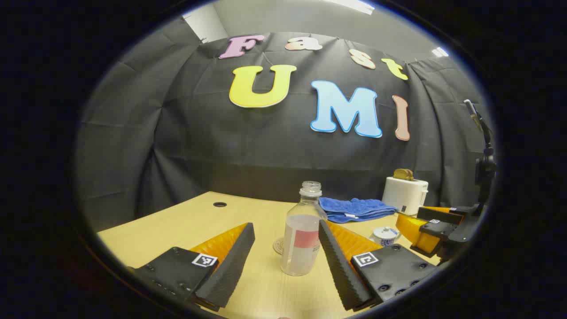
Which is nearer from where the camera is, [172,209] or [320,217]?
[320,217]

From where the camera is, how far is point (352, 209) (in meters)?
0.483

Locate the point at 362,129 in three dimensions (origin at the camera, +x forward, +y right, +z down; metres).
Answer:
(0.599, 0.385, -0.180)

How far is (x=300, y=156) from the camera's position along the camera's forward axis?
1.999ft

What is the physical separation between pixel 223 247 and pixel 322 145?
23.16 inches

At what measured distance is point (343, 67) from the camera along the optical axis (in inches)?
23.85

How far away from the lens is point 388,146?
0.605 m

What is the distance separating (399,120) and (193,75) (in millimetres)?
1320

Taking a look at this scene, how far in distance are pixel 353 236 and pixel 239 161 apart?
23.07 inches

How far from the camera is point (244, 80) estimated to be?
1.989ft

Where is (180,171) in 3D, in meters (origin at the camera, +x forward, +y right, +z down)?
(0.635, -0.573, 0.061)

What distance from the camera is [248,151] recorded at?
2.015 ft

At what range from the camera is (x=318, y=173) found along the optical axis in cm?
60.9

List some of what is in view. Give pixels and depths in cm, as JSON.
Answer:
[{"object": "wooden table", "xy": [177, 226], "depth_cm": 28.3}, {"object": "round coaster", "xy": [277, 245], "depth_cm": 28.7}]

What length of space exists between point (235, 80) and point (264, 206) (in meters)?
0.729

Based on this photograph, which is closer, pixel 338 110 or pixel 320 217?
pixel 320 217

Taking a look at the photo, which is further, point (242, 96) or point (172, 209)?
point (242, 96)

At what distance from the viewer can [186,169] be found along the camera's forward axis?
0.635 meters
